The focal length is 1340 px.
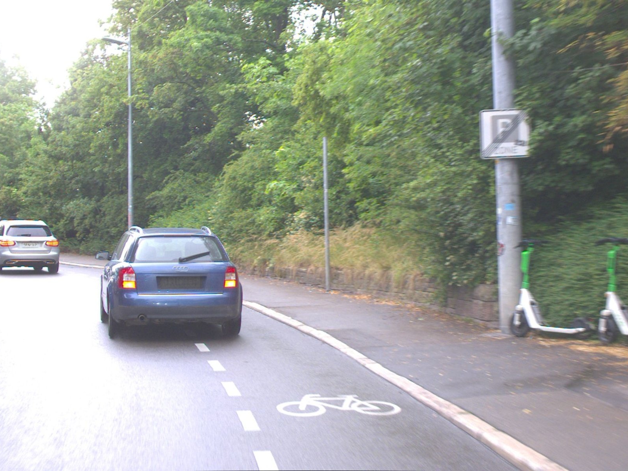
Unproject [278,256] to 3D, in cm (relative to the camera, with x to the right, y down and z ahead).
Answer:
(-86, 50, 3226)

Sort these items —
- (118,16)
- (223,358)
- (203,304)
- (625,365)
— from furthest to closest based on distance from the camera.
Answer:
(118,16) → (203,304) → (223,358) → (625,365)

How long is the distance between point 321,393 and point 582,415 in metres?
2.82

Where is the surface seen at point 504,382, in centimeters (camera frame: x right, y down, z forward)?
(172, 132, 1214)

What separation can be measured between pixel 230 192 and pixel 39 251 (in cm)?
539

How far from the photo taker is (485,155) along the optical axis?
699 inches

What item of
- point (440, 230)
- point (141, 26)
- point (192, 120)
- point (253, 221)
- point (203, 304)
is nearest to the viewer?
point (203, 304)

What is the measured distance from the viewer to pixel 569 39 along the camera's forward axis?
53.7ft

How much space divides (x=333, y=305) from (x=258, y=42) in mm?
20616

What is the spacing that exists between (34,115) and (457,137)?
166 ft

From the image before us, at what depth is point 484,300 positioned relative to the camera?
18.0m

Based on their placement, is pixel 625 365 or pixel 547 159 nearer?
pixel 625 365

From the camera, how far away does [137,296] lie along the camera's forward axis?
1633 cm

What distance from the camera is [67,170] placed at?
5858 cm

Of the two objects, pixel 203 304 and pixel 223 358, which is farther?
pixel 203 304

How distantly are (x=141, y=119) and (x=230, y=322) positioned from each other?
1219 inches

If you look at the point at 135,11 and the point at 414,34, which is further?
the point at 135,11

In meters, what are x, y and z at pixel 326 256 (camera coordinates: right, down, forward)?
(0.27, 0.44, 28.12)

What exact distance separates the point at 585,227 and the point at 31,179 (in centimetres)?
4806

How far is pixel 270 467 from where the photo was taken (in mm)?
8487

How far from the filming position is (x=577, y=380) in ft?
39.2

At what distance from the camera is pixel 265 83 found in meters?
40.6

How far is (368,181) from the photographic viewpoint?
84.5ft
